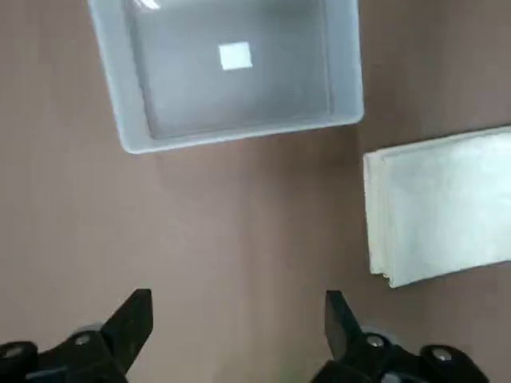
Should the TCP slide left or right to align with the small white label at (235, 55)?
Pretty sure it's left.
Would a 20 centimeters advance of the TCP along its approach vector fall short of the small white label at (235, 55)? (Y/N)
Y
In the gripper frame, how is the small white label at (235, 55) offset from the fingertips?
Move 3.1 centimeters left, 22.5 centimeters up and 35.0 centimeters forward.
